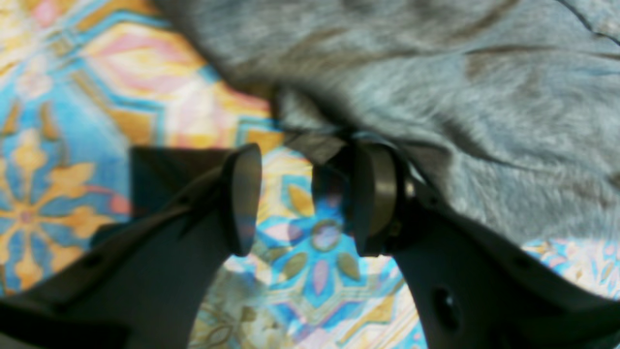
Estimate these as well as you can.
depth from camera for pixel 592,177
(Unit: millimeters) Just the number. 146
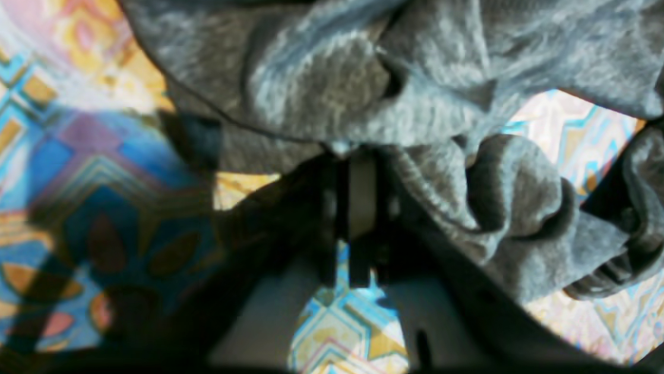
depth from camera for pixel 340,329
(Unit: millimeters) Just the number. 122
